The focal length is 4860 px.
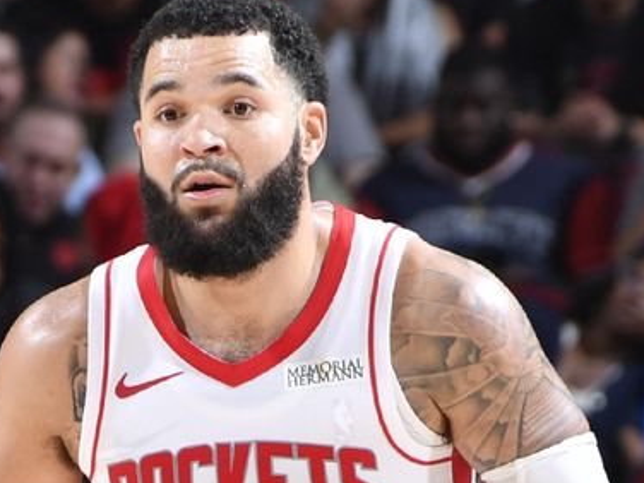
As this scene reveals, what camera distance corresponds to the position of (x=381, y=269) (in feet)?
27.9

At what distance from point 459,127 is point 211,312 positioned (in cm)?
1063

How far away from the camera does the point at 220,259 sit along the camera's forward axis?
27.2 ft

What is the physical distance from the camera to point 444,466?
844 centimetres

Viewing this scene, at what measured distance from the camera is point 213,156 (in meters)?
8.23

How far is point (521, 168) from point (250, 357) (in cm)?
1084

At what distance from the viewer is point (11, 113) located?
2002 cm

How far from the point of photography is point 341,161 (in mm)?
20014

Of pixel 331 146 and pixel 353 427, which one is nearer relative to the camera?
pixel 353 427

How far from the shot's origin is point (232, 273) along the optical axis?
833 cm

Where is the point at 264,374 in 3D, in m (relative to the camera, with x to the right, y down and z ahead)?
(-0.10, 0.23, 8.40)

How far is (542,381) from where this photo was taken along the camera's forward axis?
8.36 metres

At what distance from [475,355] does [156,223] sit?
59 cm

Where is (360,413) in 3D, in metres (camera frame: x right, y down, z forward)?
(0.07, 0.29, 8.29)

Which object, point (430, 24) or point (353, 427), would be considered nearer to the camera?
point (353, 427)

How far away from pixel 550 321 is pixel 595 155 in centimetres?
300

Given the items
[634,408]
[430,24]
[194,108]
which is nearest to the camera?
[194,108]

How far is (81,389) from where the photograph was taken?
8639mm

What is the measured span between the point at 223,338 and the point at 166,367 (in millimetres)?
116

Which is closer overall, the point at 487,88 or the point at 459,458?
the point at 459,458

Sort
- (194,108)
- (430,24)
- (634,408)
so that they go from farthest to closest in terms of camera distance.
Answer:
(430,24) > (634,408) > (194,108)

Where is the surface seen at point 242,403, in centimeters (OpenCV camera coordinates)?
(-14, 28, 838)

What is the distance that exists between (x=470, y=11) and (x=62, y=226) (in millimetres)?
3814
